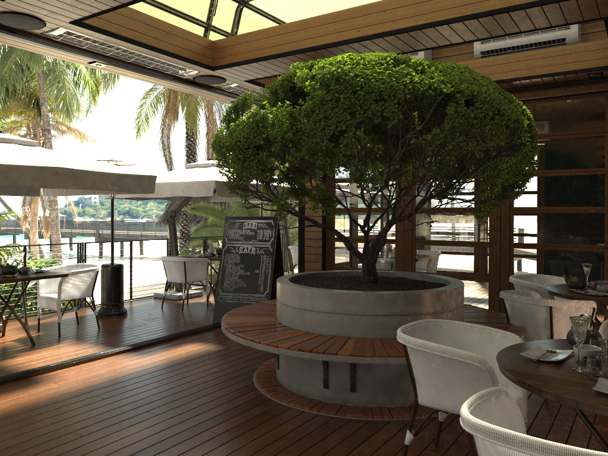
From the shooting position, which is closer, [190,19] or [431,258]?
[190,19]

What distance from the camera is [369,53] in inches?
151

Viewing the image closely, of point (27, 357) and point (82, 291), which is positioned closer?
point (27, 357)

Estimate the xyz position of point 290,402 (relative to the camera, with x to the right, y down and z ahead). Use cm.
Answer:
(-10, 138, 392)

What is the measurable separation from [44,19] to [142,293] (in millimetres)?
19900

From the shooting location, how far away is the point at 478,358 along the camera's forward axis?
2.53 m

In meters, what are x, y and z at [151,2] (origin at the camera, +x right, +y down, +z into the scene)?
(-1.46, -2.06, 5.04)

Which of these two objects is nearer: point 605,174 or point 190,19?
point 190,19

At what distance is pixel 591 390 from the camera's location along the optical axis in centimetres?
202

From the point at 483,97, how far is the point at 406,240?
418cm

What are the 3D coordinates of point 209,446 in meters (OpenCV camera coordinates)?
(-0.58, 1.40, 3.21)

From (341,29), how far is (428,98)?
1.69m

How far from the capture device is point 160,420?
11.9ft

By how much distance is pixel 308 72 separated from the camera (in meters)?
3.59

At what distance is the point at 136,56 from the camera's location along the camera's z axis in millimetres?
5229

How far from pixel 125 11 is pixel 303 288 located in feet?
9.64

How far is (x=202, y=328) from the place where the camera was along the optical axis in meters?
6.40

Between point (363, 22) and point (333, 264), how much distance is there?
13.8 feet

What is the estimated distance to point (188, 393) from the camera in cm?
417

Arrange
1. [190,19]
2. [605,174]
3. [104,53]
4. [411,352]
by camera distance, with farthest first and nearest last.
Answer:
[605,174]
[190,19]
[104,53]
[411,352]

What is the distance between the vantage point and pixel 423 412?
3730mm

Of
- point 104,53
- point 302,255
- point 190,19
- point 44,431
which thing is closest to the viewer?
point 44,431

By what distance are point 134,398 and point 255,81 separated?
12.5ft
